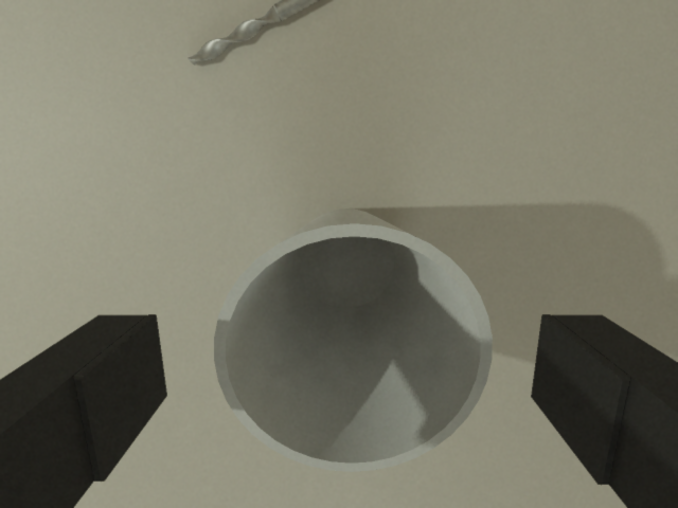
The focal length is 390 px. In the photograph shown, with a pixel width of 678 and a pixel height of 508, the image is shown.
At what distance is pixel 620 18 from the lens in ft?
0.506

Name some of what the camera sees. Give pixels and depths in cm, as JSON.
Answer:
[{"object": "cup", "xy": [353, 345], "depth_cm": 15.7}]

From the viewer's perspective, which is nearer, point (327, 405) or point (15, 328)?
point (327, 405)

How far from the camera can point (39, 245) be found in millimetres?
180

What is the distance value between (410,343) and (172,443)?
0.505 feet

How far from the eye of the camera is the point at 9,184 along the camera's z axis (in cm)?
17.2

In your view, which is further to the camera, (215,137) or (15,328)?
(15,328)

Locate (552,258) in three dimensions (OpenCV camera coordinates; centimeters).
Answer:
(10.0, 0.2, 18.2)

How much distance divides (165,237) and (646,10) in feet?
0.728

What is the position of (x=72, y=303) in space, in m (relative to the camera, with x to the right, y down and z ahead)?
(-0.129, 0.024, 0.188)

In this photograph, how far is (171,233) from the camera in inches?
7.03

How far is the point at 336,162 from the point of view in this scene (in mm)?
170

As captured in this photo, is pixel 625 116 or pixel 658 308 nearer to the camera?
pixel 625 116

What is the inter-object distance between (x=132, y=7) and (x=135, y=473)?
0.760ft

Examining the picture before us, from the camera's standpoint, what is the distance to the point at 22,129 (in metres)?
0.166

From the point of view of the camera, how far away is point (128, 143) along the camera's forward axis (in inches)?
6.59

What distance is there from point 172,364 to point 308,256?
0.303ft

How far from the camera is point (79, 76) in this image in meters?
0.160
